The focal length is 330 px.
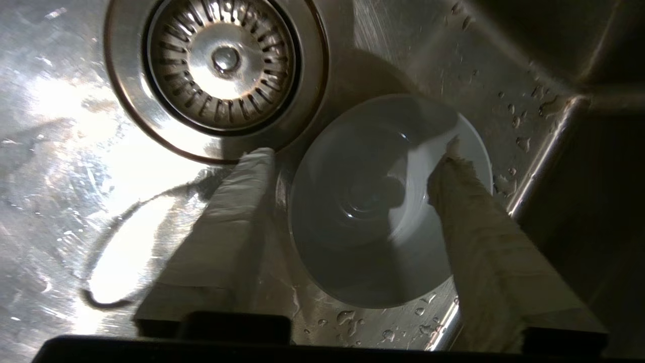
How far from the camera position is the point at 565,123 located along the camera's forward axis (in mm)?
253

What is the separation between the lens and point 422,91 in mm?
226

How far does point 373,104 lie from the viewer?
0.203 m

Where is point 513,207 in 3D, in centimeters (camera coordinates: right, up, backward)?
(15.7, -2.1, -26.7)

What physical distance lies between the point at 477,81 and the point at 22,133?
0.285 metres

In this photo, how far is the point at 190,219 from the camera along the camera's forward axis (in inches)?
7.99

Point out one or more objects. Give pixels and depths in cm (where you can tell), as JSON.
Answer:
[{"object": "drain strainer", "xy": [221, 65]}, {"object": "pale bowl", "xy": [372, 211], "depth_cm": 22.9}]

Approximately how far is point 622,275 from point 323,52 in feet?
0.735

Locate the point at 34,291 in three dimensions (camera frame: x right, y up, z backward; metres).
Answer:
(-0.166, -0.062, -0.185)

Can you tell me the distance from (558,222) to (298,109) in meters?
0.201

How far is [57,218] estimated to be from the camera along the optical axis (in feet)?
0.597

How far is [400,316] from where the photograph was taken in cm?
26.6

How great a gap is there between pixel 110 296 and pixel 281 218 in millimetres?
115

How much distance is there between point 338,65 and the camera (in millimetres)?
205

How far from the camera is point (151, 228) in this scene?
0.197 m
